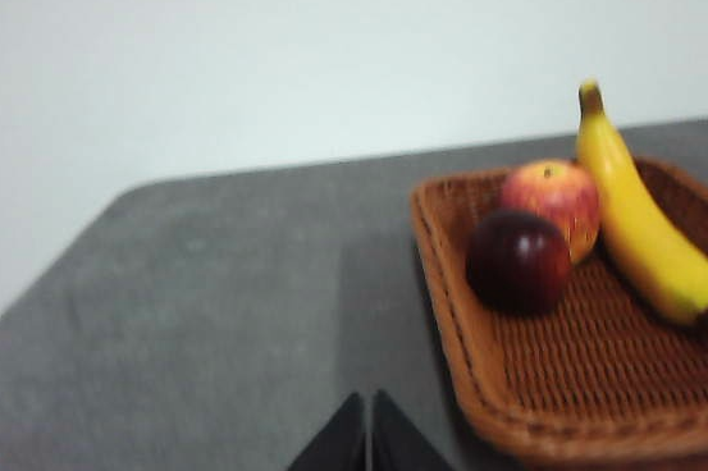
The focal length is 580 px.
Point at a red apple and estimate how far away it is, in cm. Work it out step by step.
Pixel: (555, 200)
Edge pixels: (519, 168), (597, 232)
Apparent size = sqrt((597 - 519)^2 + (232 - 168)^2) = 101 px
Physical size ≈ 6.8 cm
Distance = focal length * physical size / apparent size = 580 * 6.8 / 101 = 39.0 cm
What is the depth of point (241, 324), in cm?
41.5
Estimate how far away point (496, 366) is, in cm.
31.9
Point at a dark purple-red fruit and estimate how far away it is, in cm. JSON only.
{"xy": [520, 263], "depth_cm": 34.0}
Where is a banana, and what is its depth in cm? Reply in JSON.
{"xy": [642, 218], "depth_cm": 37.9}
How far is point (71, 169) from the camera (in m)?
0.71
